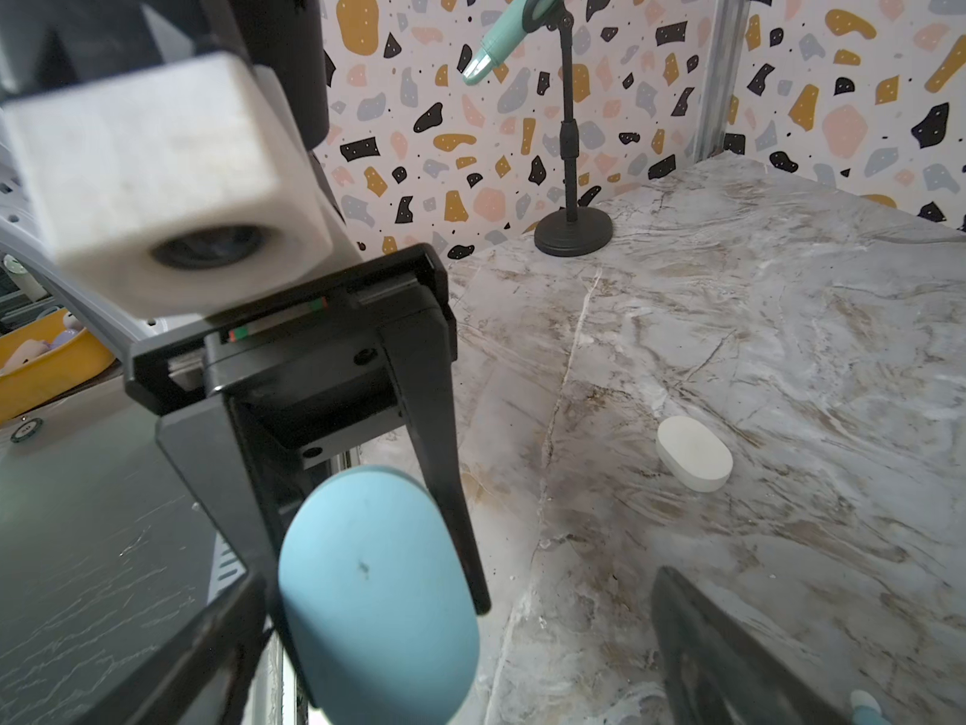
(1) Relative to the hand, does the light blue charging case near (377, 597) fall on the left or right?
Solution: Left
